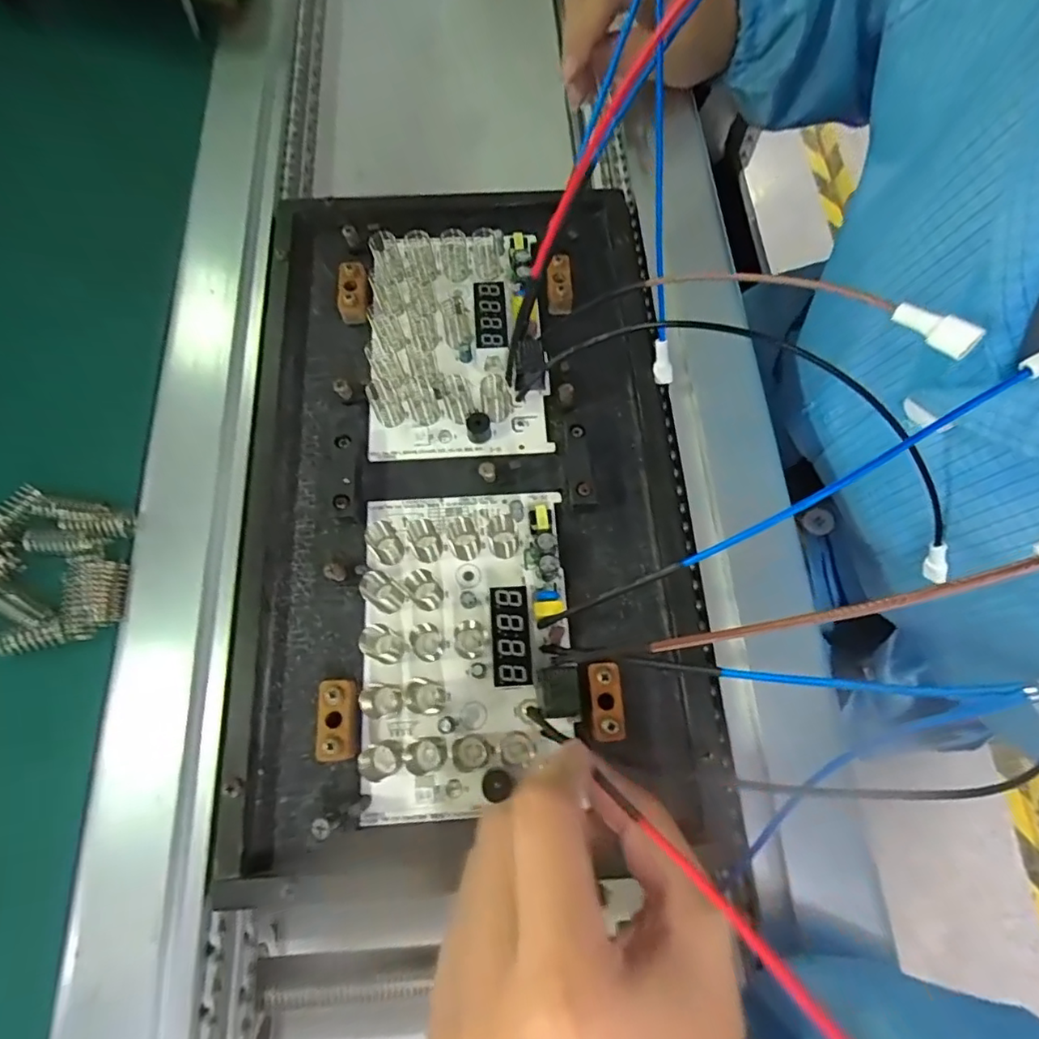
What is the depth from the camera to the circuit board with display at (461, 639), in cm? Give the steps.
Edges: (461, 496), (461, 818)
Actual size across the line of sight ≈ 13.7 cm
Apparent size = 818 - 496 = 322 px
Focal length ≈ 560 px
Distance from the camera = focal length × actual size / apparent size = 560 × 13.7 / 322 = 23.8 cm
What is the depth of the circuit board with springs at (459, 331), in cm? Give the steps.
Edges: (459, 230), (459, 458)
Actual size across the line of sight ≈ 11.7 cm
Apparent size = 458 - 230 = 228 px
Distance from the camera = focal length × actual size / apparent size = 560 × 11.7 / 228 = 28.7 cm
